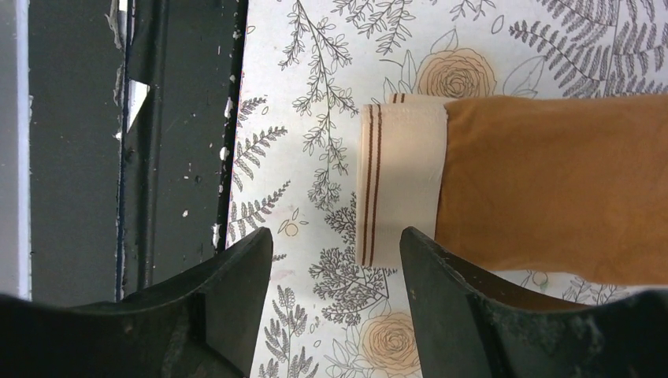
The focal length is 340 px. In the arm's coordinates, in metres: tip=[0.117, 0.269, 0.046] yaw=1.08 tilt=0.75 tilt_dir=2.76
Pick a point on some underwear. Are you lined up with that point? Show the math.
Underwear: at (551, 181)
Spot straight below the gripper: (344, 215)
Error right in the picture ≈ 0.096 m
Error up in the picture ≈ 0.022 m
Picture right, in the arm's axes = (cos(yaw), sin(yaw)) = (cos(1.08), sin(1.08)) = (0.471, 0.882)
Picture up, in the arm's axes = (-sin(yaw), cos(yaw)) = (-0.882, 0.471)
Move = error right * picture right + error up * picture up = 0.096 * (0.471, 0.882) + 0.022 * (-0.882, 0.471) = (0.026, 0.095) m
Goal = tip + move = (0.117, 0.269) + (0.026, 0.095) = (0.143, 0.364) m
Length of the move = sqrt(0.026^2 + 0.095^2) = 0.098 m
Lined up (within 0.02 m)? 0.098 >= 0.02, so no
